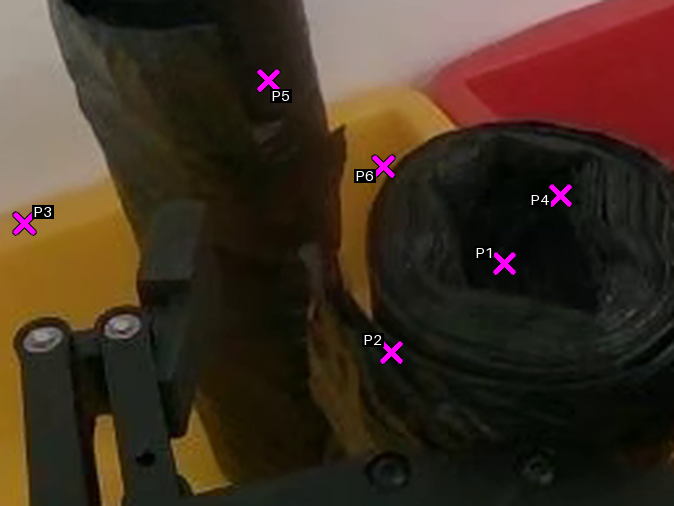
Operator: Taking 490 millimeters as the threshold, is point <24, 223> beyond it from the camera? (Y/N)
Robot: N
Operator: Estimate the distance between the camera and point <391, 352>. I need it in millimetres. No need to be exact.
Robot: Estimated at 134 millimeters.
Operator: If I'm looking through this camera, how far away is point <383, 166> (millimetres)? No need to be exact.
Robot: 293 millimeters or so.
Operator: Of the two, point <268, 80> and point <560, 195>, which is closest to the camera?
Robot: It looks like point <560, 195> is nearer.
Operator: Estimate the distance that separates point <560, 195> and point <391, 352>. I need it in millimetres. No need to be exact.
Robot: I'd say 35 millimeters.
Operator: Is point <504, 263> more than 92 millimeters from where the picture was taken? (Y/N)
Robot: Y
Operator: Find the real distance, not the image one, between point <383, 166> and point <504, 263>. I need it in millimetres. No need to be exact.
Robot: Around 147 millimeters, point to point.
